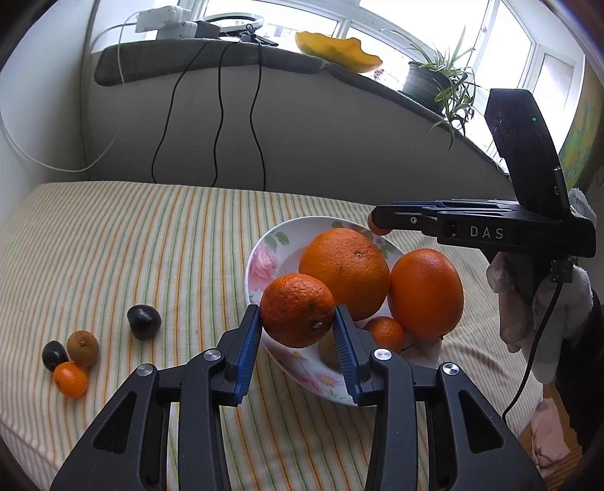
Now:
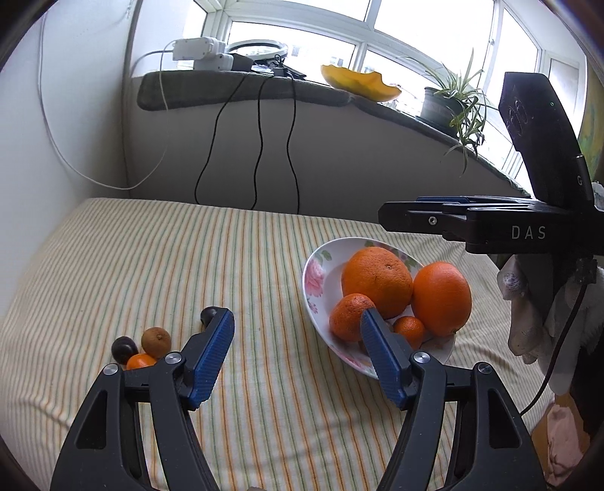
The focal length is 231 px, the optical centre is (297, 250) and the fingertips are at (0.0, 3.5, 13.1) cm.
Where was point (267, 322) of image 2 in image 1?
[206, 322]
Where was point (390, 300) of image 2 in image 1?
[361, 298]
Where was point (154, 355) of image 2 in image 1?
[79, 364]
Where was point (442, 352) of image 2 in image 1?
[426, 359]
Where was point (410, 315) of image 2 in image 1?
[386, 316]
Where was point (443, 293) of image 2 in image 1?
[429, 288]
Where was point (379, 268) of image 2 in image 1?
[346, 256]
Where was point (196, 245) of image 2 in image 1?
[135, 229]
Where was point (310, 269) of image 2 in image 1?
[258, 256]
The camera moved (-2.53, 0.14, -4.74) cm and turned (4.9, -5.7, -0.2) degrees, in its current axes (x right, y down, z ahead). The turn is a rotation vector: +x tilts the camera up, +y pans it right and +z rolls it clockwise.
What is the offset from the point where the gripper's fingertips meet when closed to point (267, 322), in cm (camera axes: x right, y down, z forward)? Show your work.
Match in image 1: (206, 322)
Lens distortion: too large to triangulate
Estimated depth ≈ 20.6 cm
Right of the camera ≈ -2.8 cm
Down from the camera ≈ 6.7 cm
Offset = (right, down, depth) − fingertips = (-2.8, 6.7, 20.6) − (0.0, 3.5, 13.1) = (-2.8, 3.2, 7.5) cm
If I closed now, would that point be between the fingertips? no
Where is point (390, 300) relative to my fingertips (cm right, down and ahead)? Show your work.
Match in image 1: (361, 298)
Lens distortion: too large to triangulate
Estimated depth ≈ 18.9 cm
Right of the camera ≈ 8.3 cm
Down from the camera ≈ 4.5 cm
Offset = (right, down, depth) − fingertips = (8.3, 4.5, 18.9) − (0.0, 3.5, 13.1) = (8.3, 1.0, 5.8) cm
If I closed now, would that point be between the fingertips? no
